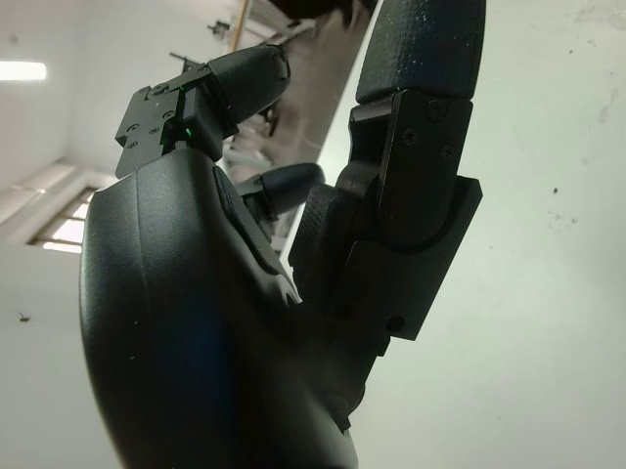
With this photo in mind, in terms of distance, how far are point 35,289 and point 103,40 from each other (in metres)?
2.735

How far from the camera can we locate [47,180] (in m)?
3.500

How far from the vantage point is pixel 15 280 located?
2.442 meters

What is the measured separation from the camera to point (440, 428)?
10.02 inches

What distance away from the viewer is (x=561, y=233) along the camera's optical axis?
0.657 feet

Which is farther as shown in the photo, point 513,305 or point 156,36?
point 156,36

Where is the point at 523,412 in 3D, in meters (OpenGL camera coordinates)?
(0.152, -0.129, -0.198)

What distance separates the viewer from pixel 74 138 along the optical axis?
369.4cm

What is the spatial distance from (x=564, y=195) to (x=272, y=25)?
3.426 meters

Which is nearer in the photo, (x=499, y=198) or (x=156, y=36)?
(x=499, y=198)

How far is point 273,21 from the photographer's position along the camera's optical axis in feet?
9.275

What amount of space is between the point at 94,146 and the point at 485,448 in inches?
185.23

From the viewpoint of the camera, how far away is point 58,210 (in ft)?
11.673

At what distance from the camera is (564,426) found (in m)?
0.174

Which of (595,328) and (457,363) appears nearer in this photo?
(595,328)

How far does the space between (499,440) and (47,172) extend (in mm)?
4832

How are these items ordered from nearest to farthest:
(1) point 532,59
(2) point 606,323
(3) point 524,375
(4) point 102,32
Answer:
1. (2) point 606,323
2. (3) point 524,375
3. (1) point 532,59
4. (4) point 102,32

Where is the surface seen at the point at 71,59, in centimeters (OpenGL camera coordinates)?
(-266.0, 191.9, -325.5)

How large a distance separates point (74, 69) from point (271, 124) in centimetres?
239.3

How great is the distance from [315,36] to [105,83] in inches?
101.51

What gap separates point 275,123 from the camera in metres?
3.262

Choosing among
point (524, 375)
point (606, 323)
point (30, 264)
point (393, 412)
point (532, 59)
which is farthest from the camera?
point (30, 264)

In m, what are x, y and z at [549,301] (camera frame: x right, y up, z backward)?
(0.169, -0.051, -0.199)
